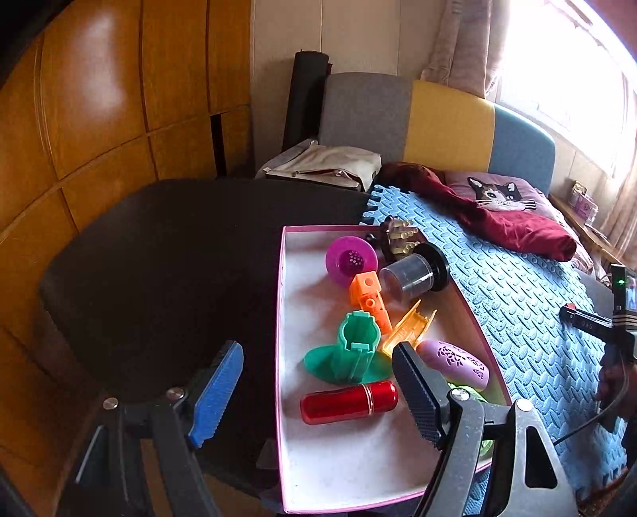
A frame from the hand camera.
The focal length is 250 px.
the red cylinder at (348,402) distance from viewpoint (millimetres):
156
the purple strainer at (350,259) depth estimate (millimetres):
265
closer to camera (the black table at (159,259) vs the orange block at (368,296)):
orange block
distance the cat pillow at (498,193) to the black table at (159,259) (millimetres):
993
